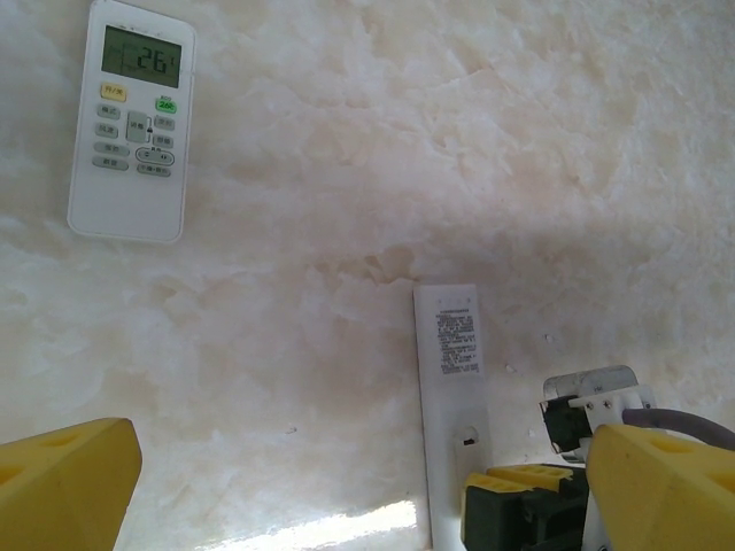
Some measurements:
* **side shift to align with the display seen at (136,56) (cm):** 12.4 left
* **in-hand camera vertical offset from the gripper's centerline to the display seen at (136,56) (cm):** 7.4 up
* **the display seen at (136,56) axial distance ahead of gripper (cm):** 20.2
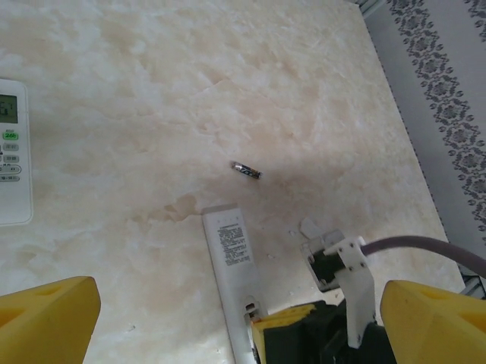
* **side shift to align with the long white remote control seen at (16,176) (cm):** 18.7 left
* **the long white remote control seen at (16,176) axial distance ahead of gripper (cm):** 15.3
